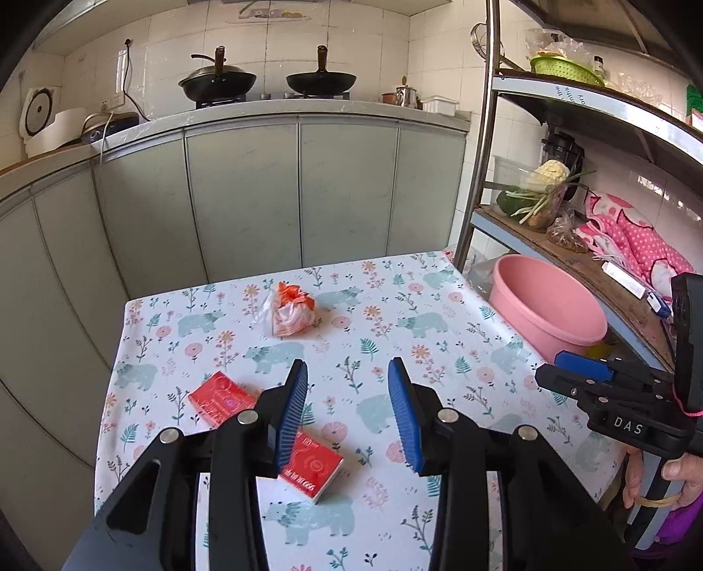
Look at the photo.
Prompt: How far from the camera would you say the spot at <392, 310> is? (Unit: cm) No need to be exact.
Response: 34 cm

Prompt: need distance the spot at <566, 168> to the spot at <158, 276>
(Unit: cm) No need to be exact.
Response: 138 cm

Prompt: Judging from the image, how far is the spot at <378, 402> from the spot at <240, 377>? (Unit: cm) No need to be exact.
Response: 14 cm

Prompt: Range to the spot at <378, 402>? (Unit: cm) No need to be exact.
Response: 24 cm

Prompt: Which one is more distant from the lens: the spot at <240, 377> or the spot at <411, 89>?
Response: the spot at <411, 89>

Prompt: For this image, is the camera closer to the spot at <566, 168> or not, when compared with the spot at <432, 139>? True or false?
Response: true

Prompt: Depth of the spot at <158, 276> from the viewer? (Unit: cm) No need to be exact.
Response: 87 cm

